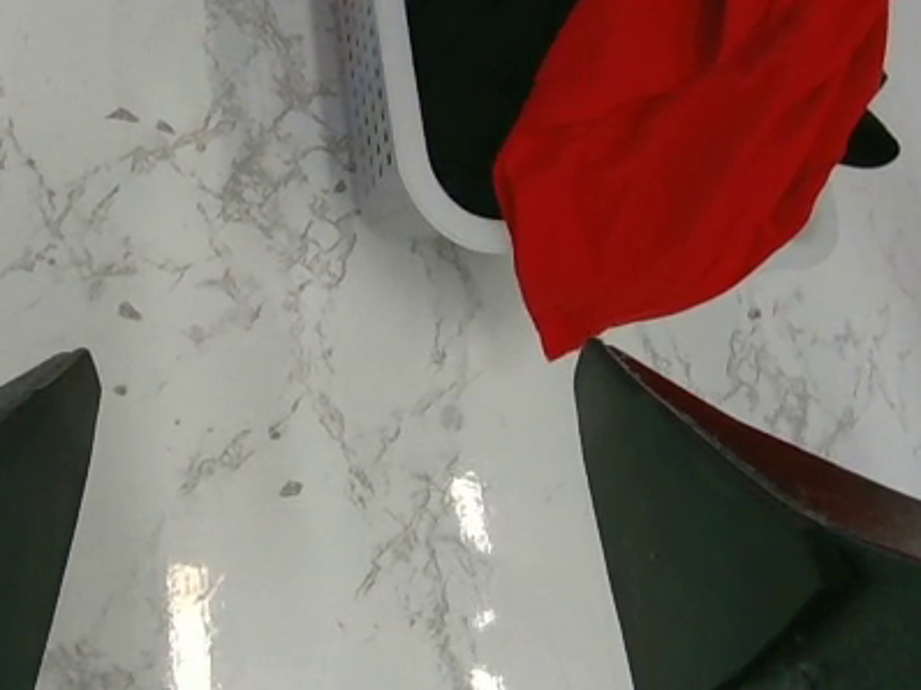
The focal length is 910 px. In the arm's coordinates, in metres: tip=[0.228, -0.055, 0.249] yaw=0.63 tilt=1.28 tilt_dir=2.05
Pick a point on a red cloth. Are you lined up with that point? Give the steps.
Red cloth: at (711, 72)
Spot straight below the gripper: (65, 498)
Error right in the image ≈ 0.198 m
Error up in the image ≈ 0.150 m
Image right, in the arm's axes = (cos(yaw), sin(yaw)) = (cos(0.63), sin(0.63)) = (0.808, 0.589)
Image up, in the arm's axes = (-sin(yaw), cos(yaw)) = (-0.589, 0.808)
Move = error right * image right + error up * image up = 0.198 * (0.808, 0.589) + 0.150 * (-0.589, 0.808) = (0.072, 0.238) m
New position = tip + move = (0.228, -0.055) + (0.072, 0.238) = (0.300, 0.183) m
Length of the move = sqrt(0.072^2 + 0.238^2) = 0.249 m
Lined up (within 0.02 m)? 0.249 >= 0.02, so no
